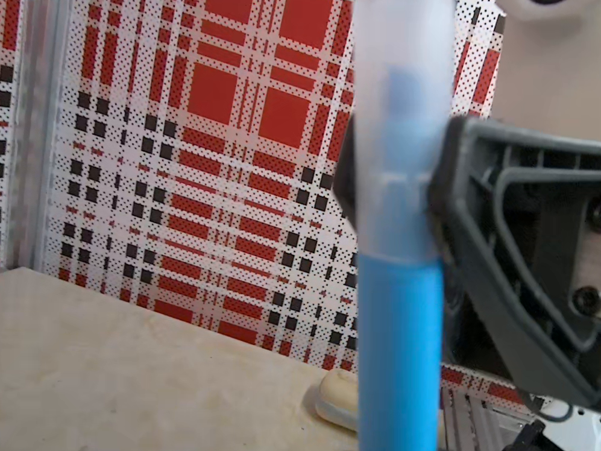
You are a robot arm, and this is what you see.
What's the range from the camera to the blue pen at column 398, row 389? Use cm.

Approximately 6.5 cm.

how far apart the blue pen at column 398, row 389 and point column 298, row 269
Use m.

Close to 0.631 m.

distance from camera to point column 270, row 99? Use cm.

That's 65.9 cm.

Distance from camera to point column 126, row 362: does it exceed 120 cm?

No

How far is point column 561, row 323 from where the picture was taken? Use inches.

Depth: 3.1 in.

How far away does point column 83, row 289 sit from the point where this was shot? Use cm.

Around 73.2 cm.

